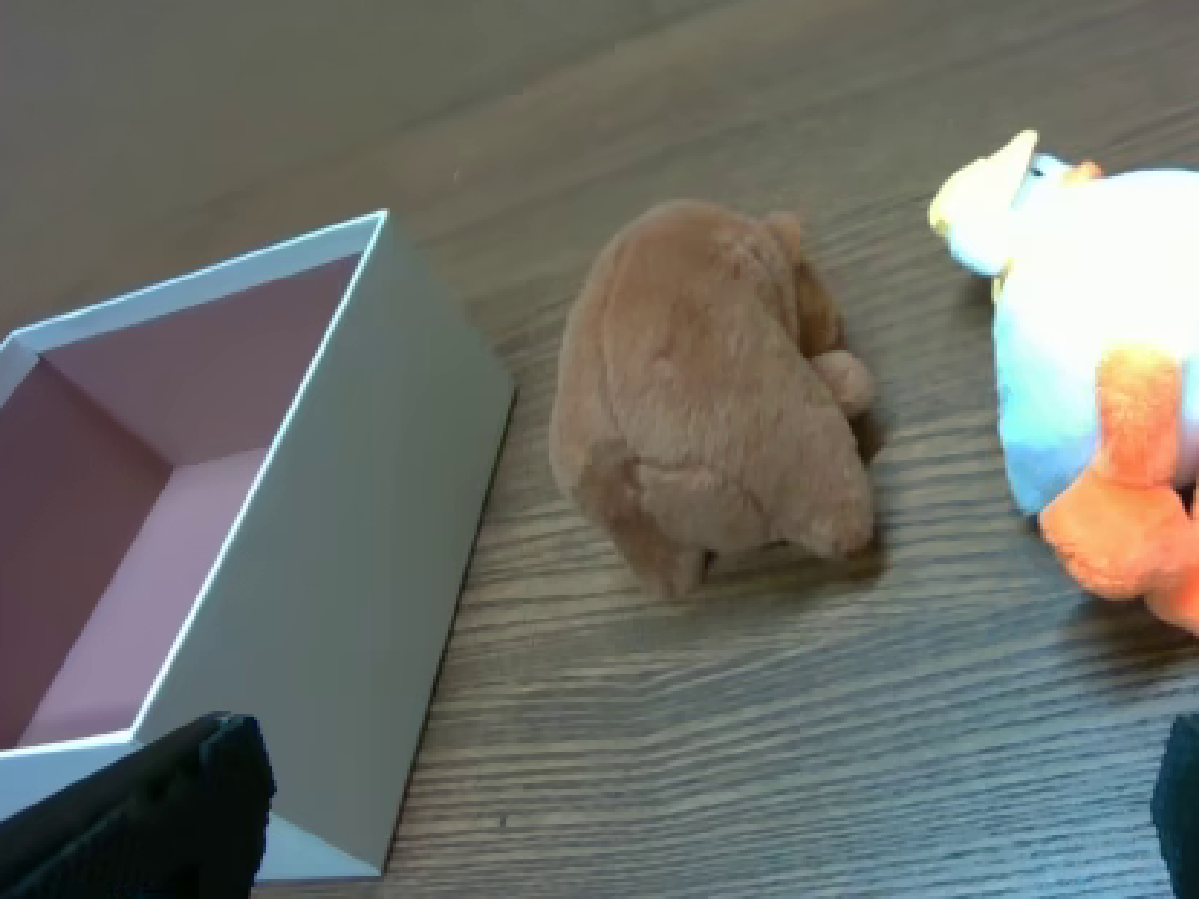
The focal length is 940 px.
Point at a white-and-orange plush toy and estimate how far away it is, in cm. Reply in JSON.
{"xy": [1154, 354], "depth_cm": 20.2}
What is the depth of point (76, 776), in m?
0.21
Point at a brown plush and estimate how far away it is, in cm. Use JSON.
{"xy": [712, 397], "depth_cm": 23.3}
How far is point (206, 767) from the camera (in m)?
0.09
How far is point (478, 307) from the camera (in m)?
0.44
